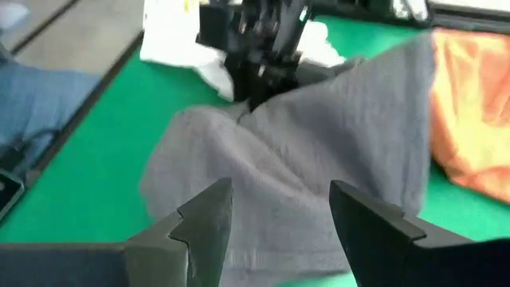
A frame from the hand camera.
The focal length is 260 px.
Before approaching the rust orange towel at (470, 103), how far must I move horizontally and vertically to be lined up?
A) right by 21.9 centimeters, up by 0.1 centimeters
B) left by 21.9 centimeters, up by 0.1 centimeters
A
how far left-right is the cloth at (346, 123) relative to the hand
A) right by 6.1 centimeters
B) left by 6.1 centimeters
A
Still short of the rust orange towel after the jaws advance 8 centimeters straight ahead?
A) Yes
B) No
A
